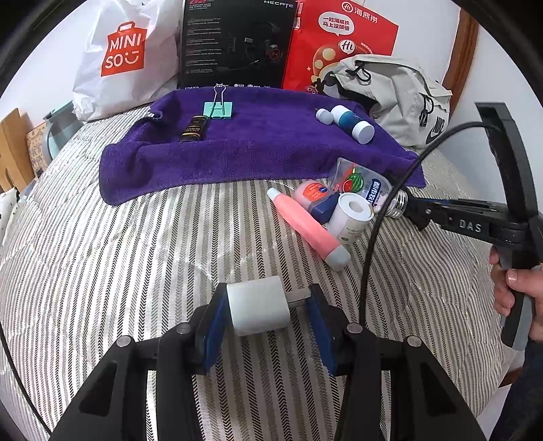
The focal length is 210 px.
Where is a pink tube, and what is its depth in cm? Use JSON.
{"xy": [311, 229], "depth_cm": 15.1}
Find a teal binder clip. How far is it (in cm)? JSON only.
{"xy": [219, 109], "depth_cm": 25.5}
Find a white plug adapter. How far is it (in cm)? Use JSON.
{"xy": [257, 305], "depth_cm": 9.7}
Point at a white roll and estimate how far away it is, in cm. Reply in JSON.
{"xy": [351, 217], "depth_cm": 14.0}
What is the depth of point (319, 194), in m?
0.165
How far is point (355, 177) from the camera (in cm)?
17.0
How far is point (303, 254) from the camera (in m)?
0.151
